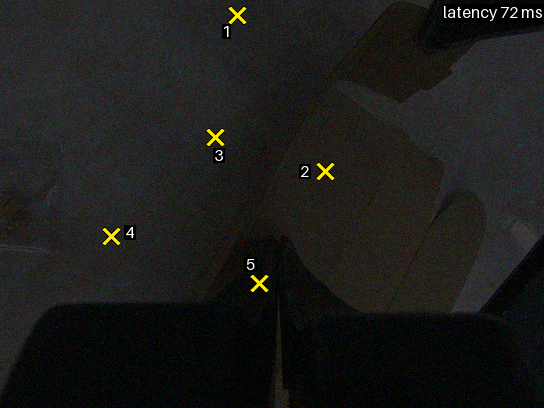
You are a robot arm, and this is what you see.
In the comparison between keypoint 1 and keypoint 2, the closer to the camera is keypoint 2.
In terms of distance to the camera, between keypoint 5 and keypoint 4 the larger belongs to keypoint 4.
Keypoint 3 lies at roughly nine inches from the camera.
